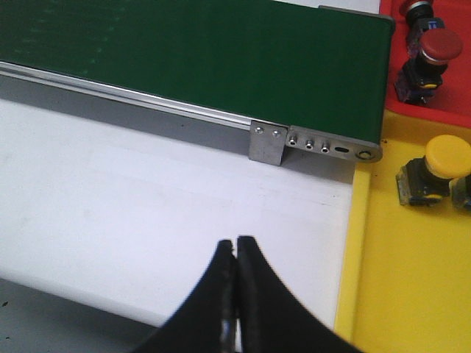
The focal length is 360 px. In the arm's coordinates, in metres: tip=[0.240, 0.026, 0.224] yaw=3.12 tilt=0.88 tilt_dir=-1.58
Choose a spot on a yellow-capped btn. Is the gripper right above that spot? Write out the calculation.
Yellow-capped btn: pixel (424, 179)
Spot straight below the gripper: (246, 333)
Gap right in the picture ≈ 0.157 m
Gap up in the picture ≈ 0.115 m
Picture right, in the arm's axes = (cos(yaw), sin(yaw)) = (cos(3.12), sin(3.12)) = (-1.000, 0.022)
Picture up, in the arm's axes = (-sin(yaw), cos(yaw)) = (-0.022, -1.000)
Move = gap right · picture right + gap up · picture up = 0.157 · (-1.000, 0.022) + 0.115 · (-0.022, -1.000) = (-0.160, -0.112) m
New position = tip + move = (0.240, 0.026) + (-0.160, -0.112) = (0.080, -0.086) m
Length of the move = √((-0.160)² + (-0.112)²) = 0.195 m
Lined up (within 0.02 m)? 0.195 ≥ 0.02, so no
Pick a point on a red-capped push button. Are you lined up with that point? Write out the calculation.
Red-capped push button: pixel (440, 43)
Spot straight below the gripper: (246, 333)
Gap right in the picture ≈ 0.189 m
Gap up in the picture ≈ 0.239 m
Picture right, in the arm's axes = (cos(yaw), sin(yaw)) = (cos(3.12), sin(3.12)) = (-1.000, 0.022)
Picture up, in the arm's axes = (-sin(yaw), cos(yaw)) = (-0.022, -1.000)
Move = gap right · picture right + gap up · picture up = 0.189 · (-1.000, 0.022) + 0.239 · (-0.022, -1.000) = (-0.194, -0.235) m
New position = tip + move = (0.240, 0.026) + (-0.194, -0.235) = (0.046, -0.209) m
Length of the move = √((-0.194)² + (-0.235)²) = 0.305 m
Lined up (within 0.02 m)? 0.305 ≥ 0.02, so no
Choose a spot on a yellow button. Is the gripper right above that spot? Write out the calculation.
Yellow button: pixel (447, 151)
Spot straight below the gripper: (246, 333)
Gap right in the picture ≈ 0.162 m
Gap up in the picture ≈ 0.123 m
Picture right, in the arm's axes = (cos(yaw), sin(yaw)) = (cos(3.12), sin(3.12)) = (-1.000, 0.022)
Picture up, in the arm's axes = (-sin(yaw), cos(yaw)) = (-0.022, -1.000)
Move = gap right · picture right + gap up · picture up = 0.162 · (-1.000, 0.022) + 0.123 · (-0.022, -1.000) = (-0.165, -0.119) m
New position = tip + move = (0.240, 0.026) + (-0.165, -0.119) = (0.075, -0.093) m
Length of the move = √((-0.165)² + (-0.119)²) = 0.203 m
Lined up (within 0.02 m)? 0.203 ≥ 0.02, so no
